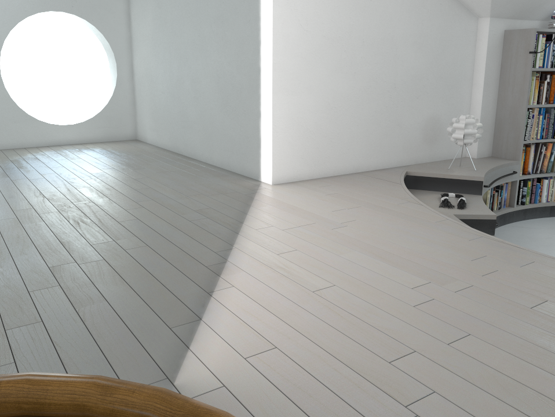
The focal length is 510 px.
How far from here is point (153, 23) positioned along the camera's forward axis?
597cm

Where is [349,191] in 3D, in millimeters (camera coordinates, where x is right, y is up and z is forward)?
(573, 135, 4118)

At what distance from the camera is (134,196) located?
393 centimetres

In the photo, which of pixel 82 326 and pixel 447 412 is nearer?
pixel 447 412

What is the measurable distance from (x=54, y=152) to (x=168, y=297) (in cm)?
435

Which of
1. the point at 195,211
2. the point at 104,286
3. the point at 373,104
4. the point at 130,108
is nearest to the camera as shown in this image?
the point at 104,286

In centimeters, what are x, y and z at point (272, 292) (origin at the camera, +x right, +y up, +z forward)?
(-2, -37, 228)

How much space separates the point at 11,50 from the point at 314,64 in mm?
7454

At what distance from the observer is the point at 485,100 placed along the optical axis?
5.52m

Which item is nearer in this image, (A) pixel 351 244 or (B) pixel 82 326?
(B) pixel 82 326

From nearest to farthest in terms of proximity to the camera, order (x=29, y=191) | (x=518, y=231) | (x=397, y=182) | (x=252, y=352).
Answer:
(x=252, y=352) < (x=29, y=191) < (x=397, y=182) < (x=518, y=231)

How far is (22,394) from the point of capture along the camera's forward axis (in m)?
0.39

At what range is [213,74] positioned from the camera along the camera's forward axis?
492cm

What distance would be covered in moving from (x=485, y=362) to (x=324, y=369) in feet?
1.80

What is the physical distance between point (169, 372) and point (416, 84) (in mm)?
4171

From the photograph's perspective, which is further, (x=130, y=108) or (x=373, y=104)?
(x=130, y=108)

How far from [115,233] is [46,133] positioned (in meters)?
3.95

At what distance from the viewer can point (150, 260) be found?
2637 mm

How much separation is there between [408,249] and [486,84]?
3422 mm

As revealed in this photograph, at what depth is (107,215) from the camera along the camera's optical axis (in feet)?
11.2

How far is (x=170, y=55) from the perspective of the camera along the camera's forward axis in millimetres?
5705

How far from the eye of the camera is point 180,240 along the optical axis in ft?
9.63

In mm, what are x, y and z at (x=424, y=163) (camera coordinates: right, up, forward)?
(1538, 472, 5358)
